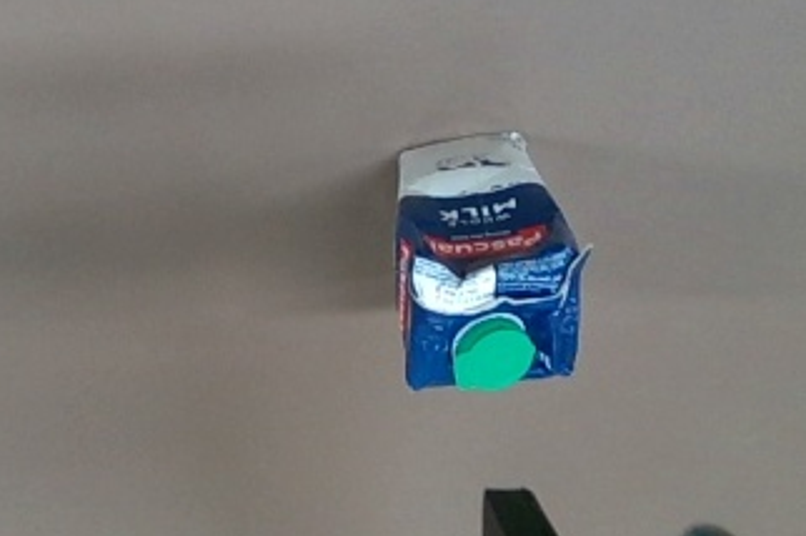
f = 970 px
In reality, the green cap is 1.4 inches wide.
